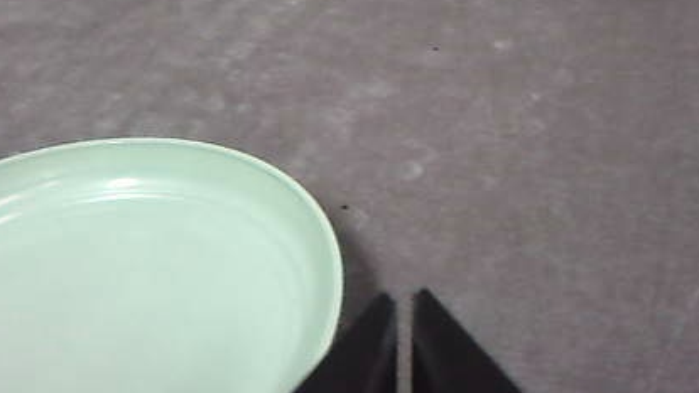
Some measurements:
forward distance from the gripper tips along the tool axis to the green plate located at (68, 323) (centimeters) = 13.6
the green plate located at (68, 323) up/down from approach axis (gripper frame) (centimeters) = down by 9.6
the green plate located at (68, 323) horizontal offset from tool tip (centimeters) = left by 12.4
